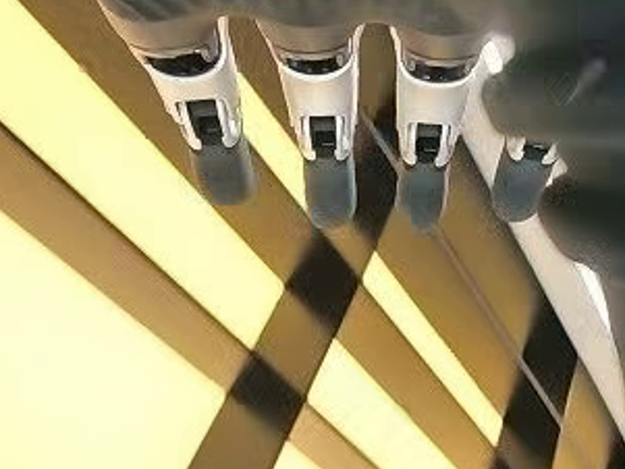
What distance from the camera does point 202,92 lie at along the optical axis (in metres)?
0.146

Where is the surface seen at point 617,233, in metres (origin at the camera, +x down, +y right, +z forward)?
(0.000, 0.033, 0.070)

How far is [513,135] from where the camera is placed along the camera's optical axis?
78 millimetres

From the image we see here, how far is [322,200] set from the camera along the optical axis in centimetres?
18.8

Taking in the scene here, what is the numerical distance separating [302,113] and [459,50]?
4.5cm

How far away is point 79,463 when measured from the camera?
2.041 feet

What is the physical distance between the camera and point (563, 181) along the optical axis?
0.255 ft

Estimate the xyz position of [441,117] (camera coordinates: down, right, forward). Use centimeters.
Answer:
(-2.8, 3.1, 16.1)

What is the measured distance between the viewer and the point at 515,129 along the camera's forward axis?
0.074 meters

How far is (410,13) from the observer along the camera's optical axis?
90 mm

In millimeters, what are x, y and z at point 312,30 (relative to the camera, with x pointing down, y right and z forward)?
(-29, 0, 102)

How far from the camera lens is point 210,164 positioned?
16.9cm

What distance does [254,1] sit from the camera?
94mm
